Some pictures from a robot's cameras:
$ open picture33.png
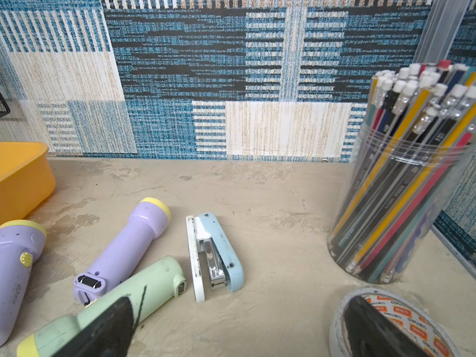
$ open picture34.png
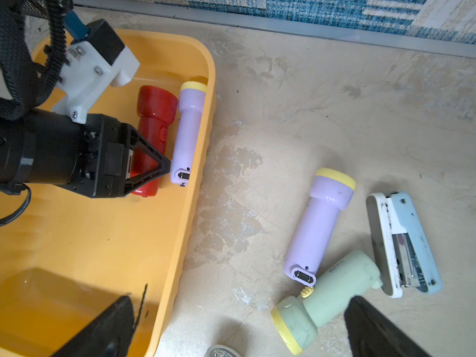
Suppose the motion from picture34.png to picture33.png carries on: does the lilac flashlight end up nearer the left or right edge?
left
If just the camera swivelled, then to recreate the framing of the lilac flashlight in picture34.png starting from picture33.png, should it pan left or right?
left
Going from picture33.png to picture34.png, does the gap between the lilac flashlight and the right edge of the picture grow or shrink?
shrink
